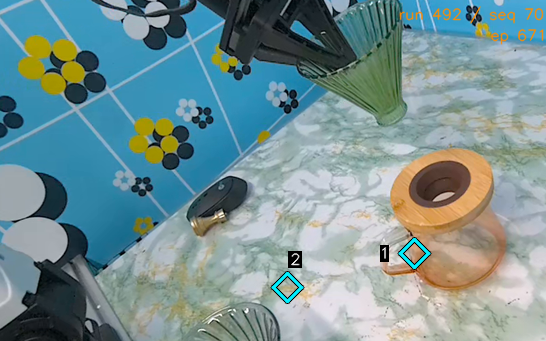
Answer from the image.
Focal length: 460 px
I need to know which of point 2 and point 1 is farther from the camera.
point 2
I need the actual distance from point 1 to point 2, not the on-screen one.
roughly 18.0 centimeters
